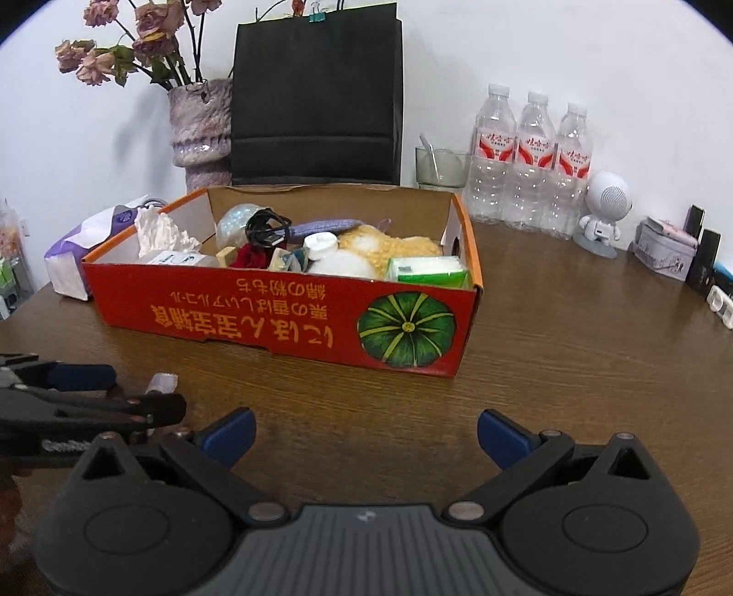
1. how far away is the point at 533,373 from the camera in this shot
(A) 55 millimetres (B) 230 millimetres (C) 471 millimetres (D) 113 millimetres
B
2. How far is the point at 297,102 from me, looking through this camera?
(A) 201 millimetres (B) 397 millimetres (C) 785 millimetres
B
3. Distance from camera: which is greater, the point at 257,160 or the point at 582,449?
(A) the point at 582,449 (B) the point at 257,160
B
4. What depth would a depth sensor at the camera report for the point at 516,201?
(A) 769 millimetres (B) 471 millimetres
B
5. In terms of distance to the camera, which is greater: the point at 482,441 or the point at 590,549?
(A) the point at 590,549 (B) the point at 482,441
B
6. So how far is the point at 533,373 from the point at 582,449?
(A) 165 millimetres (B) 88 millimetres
A
